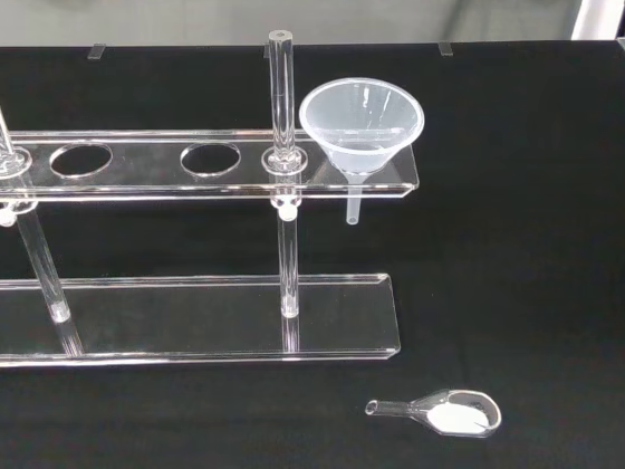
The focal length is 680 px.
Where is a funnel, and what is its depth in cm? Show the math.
Position in the image: (363, 120)
Edges: (301, 103), (386, 163)
Size in pixels = sqrt((386 - 301)^2 + (163 - 103)^2) = 104 px
True size: about 7.5 cm
Distance = focal length * true size / size in pixels = 680 * 7.5 / 104 = 49.0 cm
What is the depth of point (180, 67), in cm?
99.4
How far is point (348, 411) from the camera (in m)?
0.560
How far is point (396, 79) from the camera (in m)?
0.976
